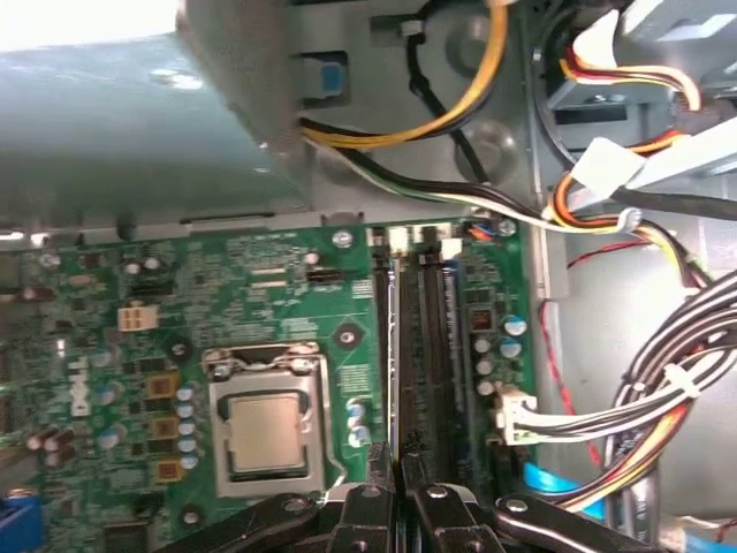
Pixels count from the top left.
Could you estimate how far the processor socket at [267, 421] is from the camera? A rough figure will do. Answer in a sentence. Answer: Looking through the camera, the processor socket at [267, 421] is about 0.20 meters away.
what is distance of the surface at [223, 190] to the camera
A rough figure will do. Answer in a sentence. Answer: The picture puts the surface at [223, 190] at a depth of 0.16 meters.
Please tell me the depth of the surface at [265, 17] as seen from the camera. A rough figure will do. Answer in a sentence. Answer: The surface at [265, 17] has a depth from the camera of 0.13 meters.
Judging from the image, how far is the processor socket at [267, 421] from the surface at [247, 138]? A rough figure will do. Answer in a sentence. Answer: distance from the processor socket at [267, 421] to the surface at [247, 138] is roughly 0.13 meters
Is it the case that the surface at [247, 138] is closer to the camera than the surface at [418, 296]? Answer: yes
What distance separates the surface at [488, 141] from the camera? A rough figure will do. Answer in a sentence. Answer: The surface at [488, 141] appears at a camera distance of 0.21 meters.
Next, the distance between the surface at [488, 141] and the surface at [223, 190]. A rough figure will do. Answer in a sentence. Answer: The distance from the surface at [488, 141] to the surface at [223, 190] is 0.13 meters.
